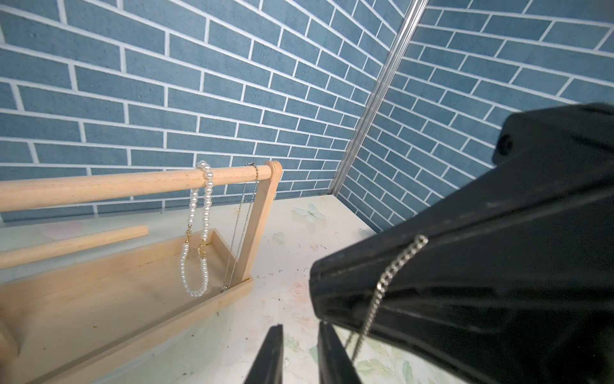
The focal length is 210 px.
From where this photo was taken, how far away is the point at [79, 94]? 33 centimeters
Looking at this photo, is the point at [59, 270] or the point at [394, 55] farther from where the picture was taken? The point at [394, 55]
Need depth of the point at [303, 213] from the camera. 70 centimeters
